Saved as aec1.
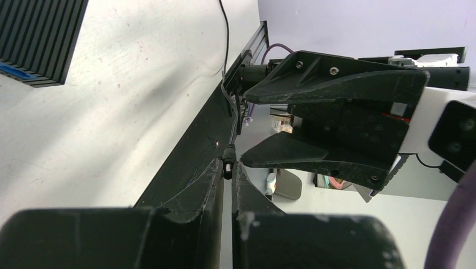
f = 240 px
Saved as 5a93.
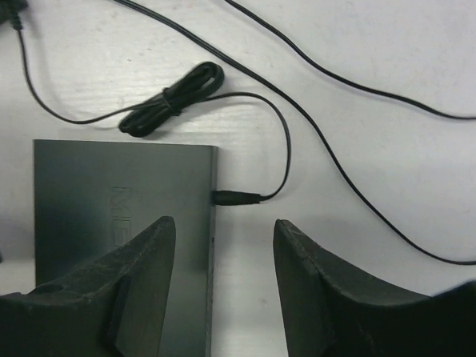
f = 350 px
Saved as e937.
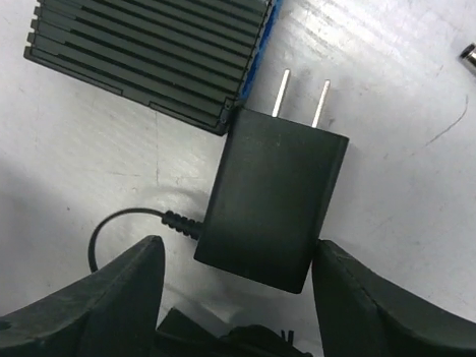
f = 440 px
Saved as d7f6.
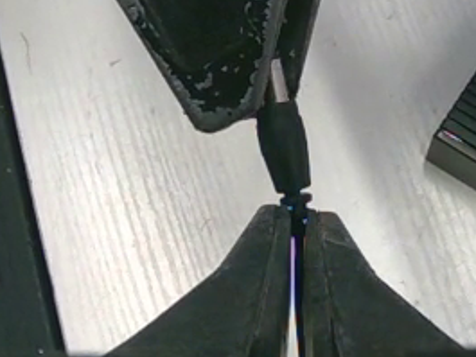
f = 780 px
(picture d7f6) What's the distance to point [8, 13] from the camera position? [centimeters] 31.5 centimetres
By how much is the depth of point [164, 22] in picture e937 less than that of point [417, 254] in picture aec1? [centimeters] 202.9 centimetres
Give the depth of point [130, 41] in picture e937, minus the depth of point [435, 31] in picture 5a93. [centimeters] -6.4 centimetres
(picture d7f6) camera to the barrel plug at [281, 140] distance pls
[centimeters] 14.4 centimetres
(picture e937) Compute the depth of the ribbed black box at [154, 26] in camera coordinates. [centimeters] 12.7 centimetres
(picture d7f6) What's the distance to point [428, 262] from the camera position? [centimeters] 26.2 centimetres
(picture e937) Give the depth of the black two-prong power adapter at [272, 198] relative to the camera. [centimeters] 13.2 centimetres
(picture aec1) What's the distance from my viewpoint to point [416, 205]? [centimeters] 251.3 centimetres
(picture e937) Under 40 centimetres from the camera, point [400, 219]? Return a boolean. True
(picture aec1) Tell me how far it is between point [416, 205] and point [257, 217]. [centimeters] 319.2 centimetres
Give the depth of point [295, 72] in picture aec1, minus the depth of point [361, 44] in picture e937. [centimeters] 5.7 centimetres
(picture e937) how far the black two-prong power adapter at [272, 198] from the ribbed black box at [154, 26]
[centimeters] 6.0 centimetres
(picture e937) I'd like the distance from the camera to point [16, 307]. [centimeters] 18.8 centimetres
